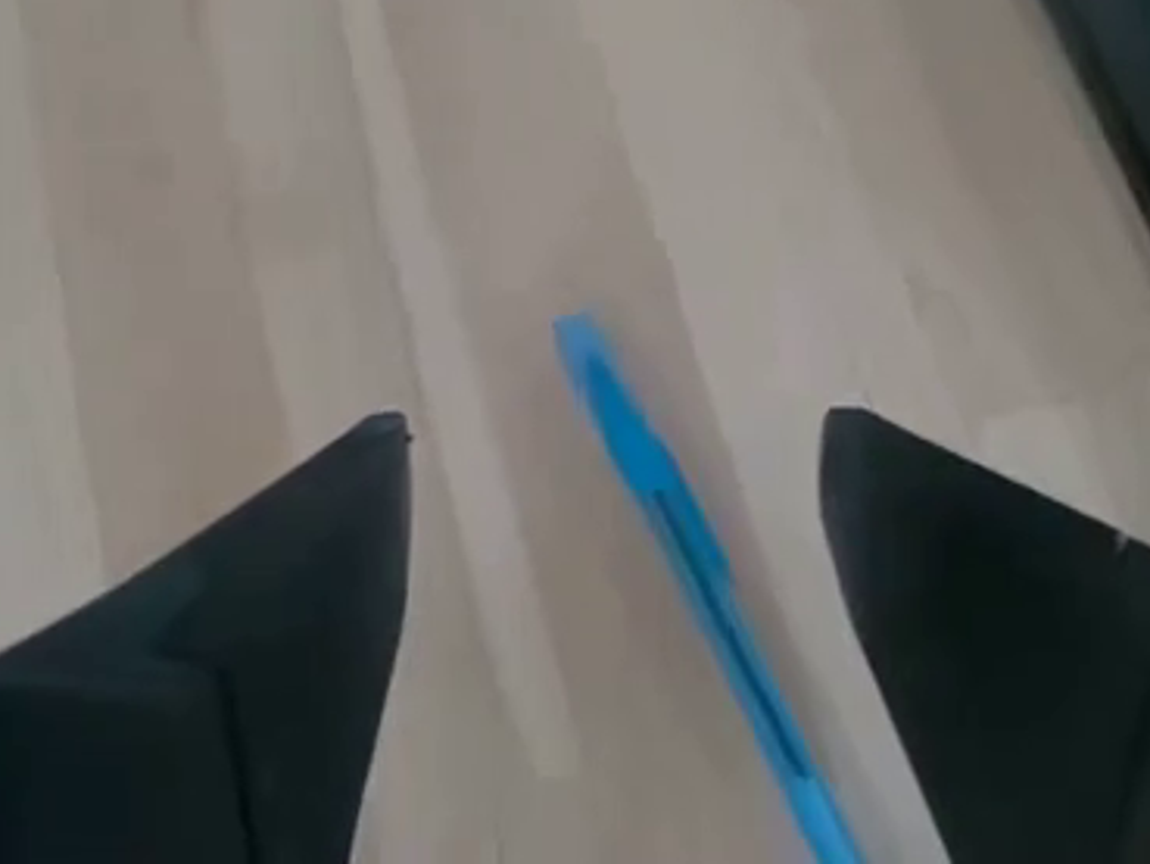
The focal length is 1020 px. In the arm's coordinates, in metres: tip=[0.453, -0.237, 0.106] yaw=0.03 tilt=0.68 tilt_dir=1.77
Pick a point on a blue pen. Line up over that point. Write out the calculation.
Blue pen: at (693, 578)
Spot straight below the gripper: (649, 548)
Error right in the image ≈ 0.009 m
Error up in the image ≈ -0.006 m
Image right, in the arm's axes = (cos(yaw), sin(yaw)) = (cos(0.03), sin(0.03)) = (1.000, 0.030)
Image up, in the arm's axes = (-sin(yaw), cos(yaw)) = (-0.030, 1.000)
Move = error right × image right + error up × image up = 0.009 × (1.000, 0.030) + (-0.006) × (-0.030, 1.000) = (0.009, -0.006) m
New position = tip + move = (0.453, -0.237) + (0.009, -0.006) = (0.462, -0.243) m
Distance to move = √(0.009² + (-0.006)²) = 0.011 m
Lined up to begin with (within 0.02 m)? 0.011 < 0.02, so yes
